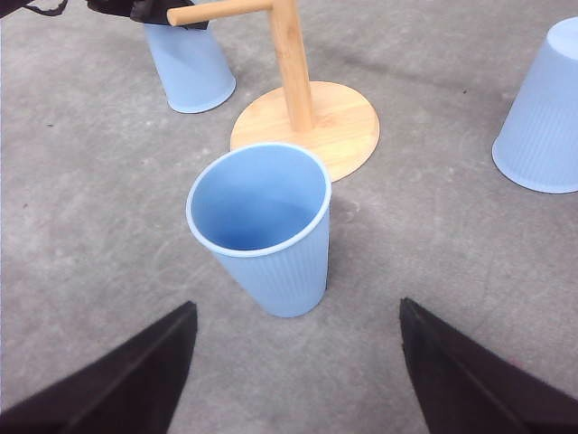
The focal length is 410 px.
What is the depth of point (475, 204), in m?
0.33
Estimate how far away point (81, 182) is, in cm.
42.5
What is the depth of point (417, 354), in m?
0.11
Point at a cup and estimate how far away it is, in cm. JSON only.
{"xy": [257, 205], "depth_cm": 28.5}
